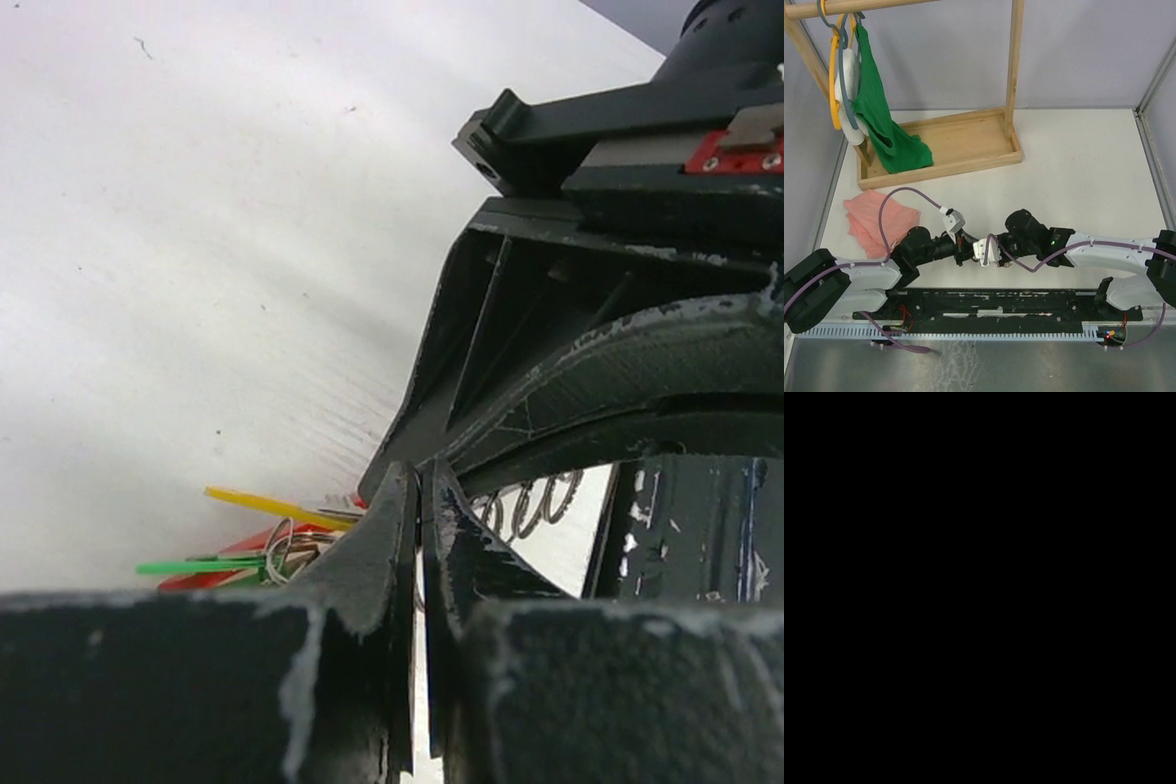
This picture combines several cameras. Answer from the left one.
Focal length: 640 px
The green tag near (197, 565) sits 20.9 centimeters from the camera.
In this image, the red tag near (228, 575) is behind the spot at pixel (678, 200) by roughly 12.1 centimeters.
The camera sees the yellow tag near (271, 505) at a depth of 22.7 centimeters.
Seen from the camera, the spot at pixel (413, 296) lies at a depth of 30.3 centimeters.
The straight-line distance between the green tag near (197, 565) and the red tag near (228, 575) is 1.0 centimeters.
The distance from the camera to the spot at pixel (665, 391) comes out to 10.8 centimeters.
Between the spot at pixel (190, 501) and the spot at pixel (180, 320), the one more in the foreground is the spot at pixel (190, 501).
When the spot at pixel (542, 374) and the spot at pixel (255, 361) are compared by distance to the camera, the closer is the spot at pixel (542, 374).
